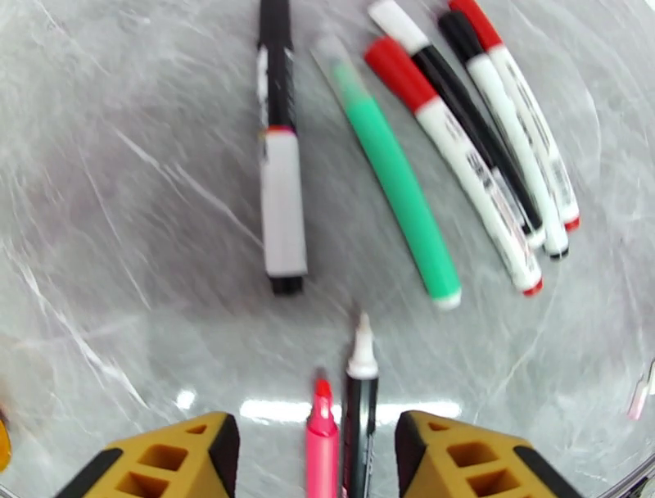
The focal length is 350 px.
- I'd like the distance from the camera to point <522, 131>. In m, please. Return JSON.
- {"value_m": 0.139}
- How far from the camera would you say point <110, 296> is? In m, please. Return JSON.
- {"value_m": 0.141}
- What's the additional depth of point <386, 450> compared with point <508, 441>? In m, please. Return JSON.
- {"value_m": 0.097}
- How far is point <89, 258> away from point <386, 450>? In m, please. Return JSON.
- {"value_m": 0.182}
